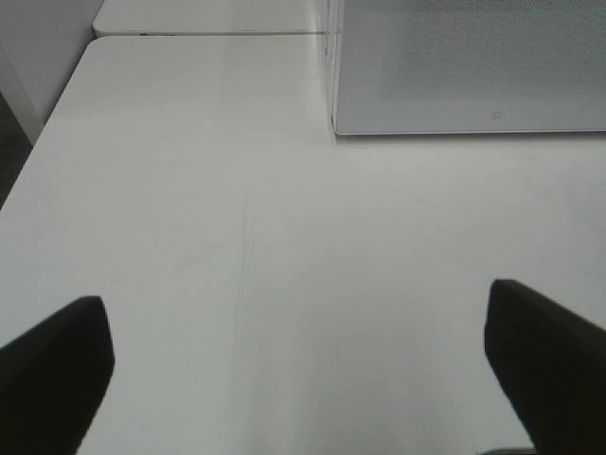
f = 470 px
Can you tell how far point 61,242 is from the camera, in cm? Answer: 45.2 cm
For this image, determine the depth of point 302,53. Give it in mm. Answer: 671 mm
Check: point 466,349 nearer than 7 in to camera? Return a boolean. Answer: False
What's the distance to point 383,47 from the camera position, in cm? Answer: 45.5 cm
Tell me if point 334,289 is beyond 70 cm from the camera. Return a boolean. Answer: False
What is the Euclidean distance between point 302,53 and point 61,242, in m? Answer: 0.407 m
